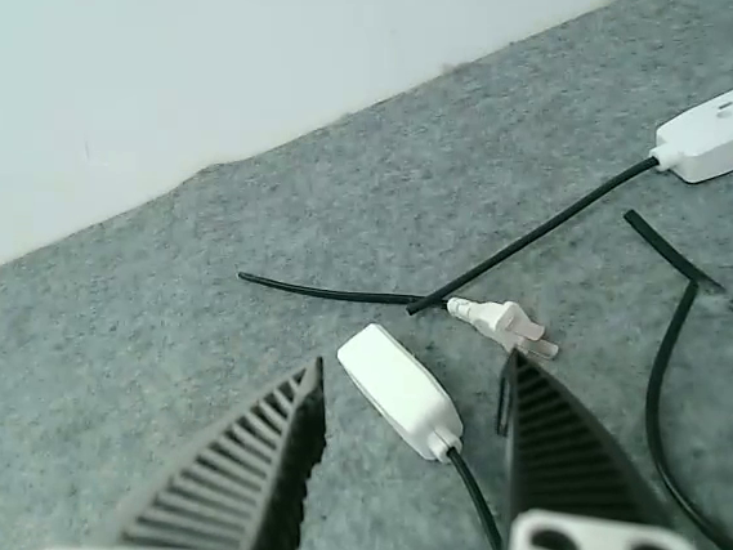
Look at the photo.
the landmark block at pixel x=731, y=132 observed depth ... 241mm.
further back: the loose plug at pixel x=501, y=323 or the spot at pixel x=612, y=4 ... The spot at pixel x=612, y=4.
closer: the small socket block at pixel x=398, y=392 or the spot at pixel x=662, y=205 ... The small socket block at pixel x=398, y=392.
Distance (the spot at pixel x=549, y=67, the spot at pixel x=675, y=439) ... 253mm.
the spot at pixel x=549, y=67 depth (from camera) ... 361mm.
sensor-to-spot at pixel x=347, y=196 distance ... 347mm.
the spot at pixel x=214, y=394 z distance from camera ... 274mm.
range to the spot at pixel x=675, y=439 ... 186mm.
